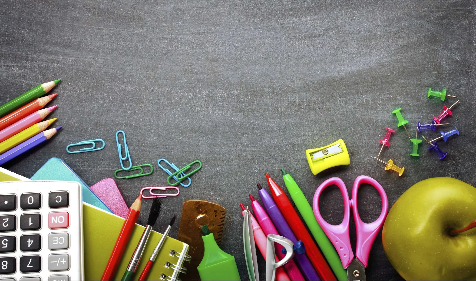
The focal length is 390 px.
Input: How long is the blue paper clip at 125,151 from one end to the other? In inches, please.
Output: 1.2
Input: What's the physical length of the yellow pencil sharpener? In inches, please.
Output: 1.2
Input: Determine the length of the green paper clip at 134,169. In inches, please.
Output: 1.2
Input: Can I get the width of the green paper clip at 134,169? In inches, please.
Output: 0.3
